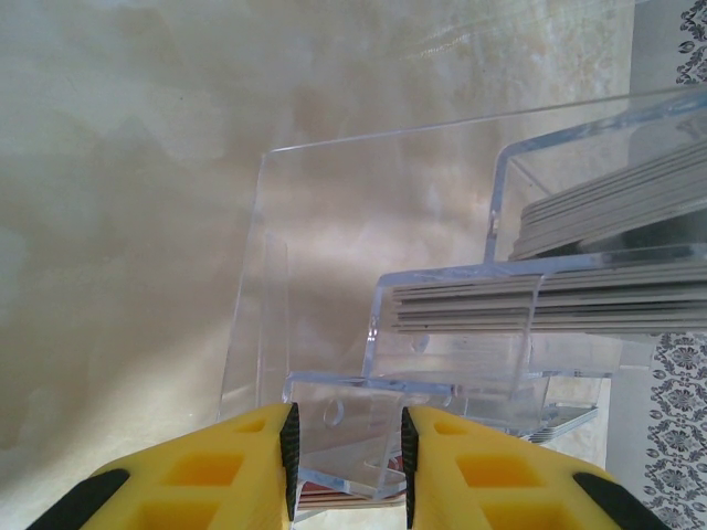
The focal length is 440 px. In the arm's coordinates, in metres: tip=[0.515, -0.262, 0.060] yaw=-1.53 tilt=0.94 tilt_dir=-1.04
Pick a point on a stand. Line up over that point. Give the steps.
Stand: pixel (354, 425)
Spot straight below the gripper: (316, 415)
Offset right in the image ≈ 0.006 m
Offset up in the image ≈ -0.002 m
Image right, in the arm's axes = (cos(yaw), sin(yaw)) = (cos(-1.53), sin(-1.53)) = (0.041, -0.999)
Image up, in the arm's axes = (-sin(yaw), cos(yaw)) = (0.999, 0.041)
Move = offset right × image right + offset up × image up = 0.006 × (0.041, -0.999) + (-0.002) × (0.999, 0.041) = (-0.002, -0.006) m
Target = tip + move = (0.515, -0.262) + (-0.002, -0.006) = (0.513, -0.268) m
Distance to move = √((-0.002)² + (-0.006)²) = 0.006 m
Lined up already (within 0.02 m)? 0.006 < 0.02, so yes
